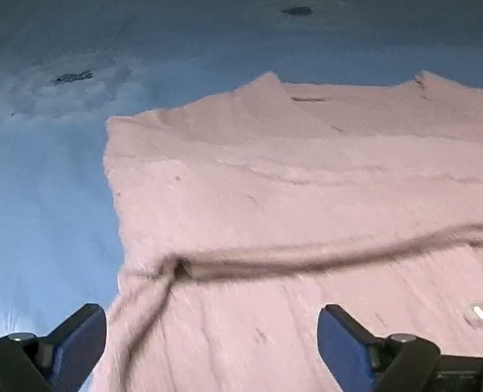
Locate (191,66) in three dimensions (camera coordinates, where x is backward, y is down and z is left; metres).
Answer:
(-0.508, -0.144, 0.055)

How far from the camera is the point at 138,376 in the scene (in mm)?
219

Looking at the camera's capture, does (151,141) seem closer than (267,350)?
No

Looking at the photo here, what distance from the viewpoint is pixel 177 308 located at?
0.263m

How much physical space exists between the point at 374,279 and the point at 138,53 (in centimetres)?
40.2

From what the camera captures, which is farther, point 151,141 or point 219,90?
point 219,90

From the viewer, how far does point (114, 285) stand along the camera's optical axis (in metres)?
0.278

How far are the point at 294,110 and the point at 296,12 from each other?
31.9 centimetres

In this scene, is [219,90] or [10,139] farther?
[219,90]

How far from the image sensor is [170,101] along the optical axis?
1.463ft

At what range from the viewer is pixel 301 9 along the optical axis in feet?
2.242

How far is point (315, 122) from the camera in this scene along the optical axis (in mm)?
411

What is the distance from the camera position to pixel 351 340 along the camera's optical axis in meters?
0.117

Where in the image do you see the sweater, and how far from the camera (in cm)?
(372,211), 29.6 cm

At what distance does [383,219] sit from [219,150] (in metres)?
0.137

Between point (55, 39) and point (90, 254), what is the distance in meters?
0.430

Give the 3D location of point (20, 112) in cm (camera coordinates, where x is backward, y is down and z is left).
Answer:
(-44.3, -8.8, 22.5)

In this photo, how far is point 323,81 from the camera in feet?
1.566
